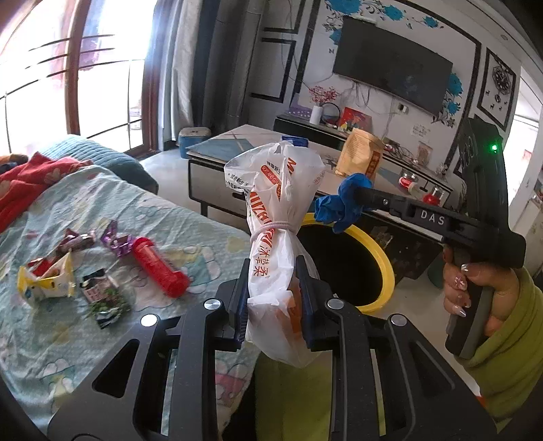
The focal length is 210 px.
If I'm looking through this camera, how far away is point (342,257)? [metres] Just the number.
0.522
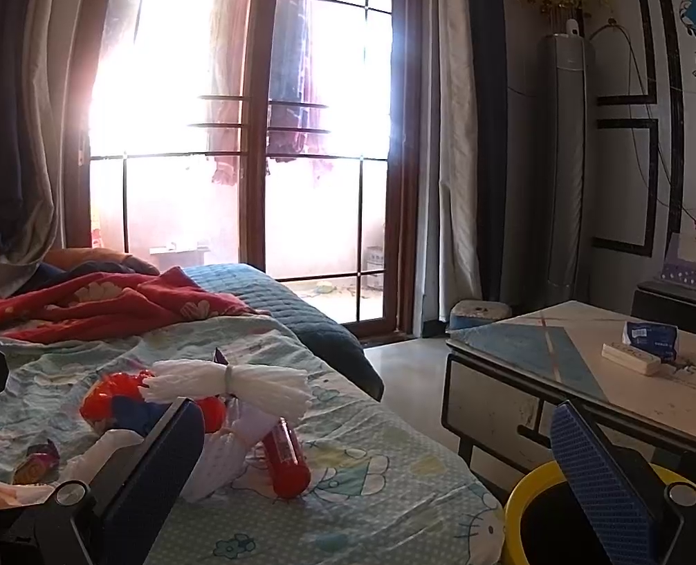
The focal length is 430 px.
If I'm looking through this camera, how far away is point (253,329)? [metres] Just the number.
0.694
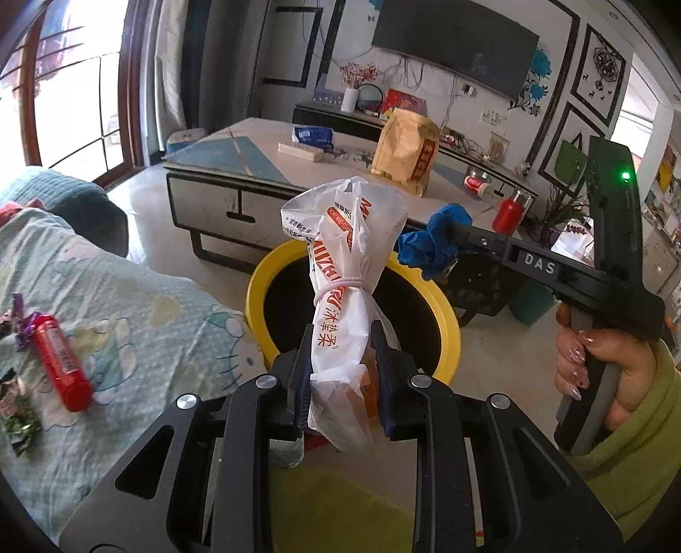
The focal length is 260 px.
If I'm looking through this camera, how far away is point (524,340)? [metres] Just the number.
1.059
